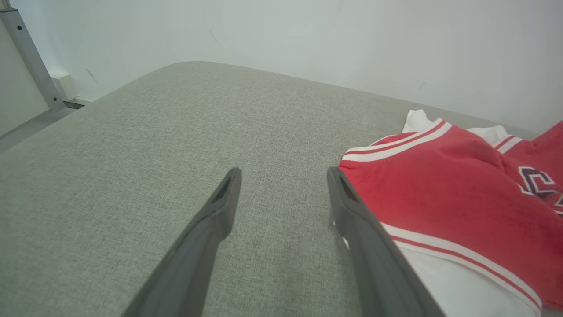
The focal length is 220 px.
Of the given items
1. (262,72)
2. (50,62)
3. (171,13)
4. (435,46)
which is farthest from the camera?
(50,62)

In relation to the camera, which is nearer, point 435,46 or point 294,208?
point 294,208

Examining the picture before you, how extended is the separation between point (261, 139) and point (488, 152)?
21.3 cm

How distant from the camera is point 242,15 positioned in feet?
1.717

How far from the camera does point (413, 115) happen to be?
0.337 metres

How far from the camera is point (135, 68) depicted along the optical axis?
0.643 m

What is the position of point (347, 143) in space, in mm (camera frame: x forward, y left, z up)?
(255, -80, 29)

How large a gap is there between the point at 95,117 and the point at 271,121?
21.9 cm

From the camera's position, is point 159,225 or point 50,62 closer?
point 159,225

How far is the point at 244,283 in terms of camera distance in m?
0.148

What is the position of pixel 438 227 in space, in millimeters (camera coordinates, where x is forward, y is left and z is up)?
(170, -129, -49)

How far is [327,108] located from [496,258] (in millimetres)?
246

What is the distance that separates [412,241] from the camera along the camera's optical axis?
170 millimetres

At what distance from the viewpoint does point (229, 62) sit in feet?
1.947

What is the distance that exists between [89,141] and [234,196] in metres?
0.227

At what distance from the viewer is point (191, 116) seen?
10.41 inches

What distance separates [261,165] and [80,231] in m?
0.156

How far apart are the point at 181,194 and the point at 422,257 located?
20.7 cm

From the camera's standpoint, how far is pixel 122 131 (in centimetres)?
23.5

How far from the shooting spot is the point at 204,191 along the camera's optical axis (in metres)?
0.189

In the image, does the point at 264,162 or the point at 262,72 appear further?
the point at 262,72

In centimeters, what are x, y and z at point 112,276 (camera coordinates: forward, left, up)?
(14.2, 11.7, -7.6)

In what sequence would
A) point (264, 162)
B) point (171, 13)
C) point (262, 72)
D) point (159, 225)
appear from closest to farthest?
point (159, 225) < point (264, 162) < point (262, 72) < point (171, 13)
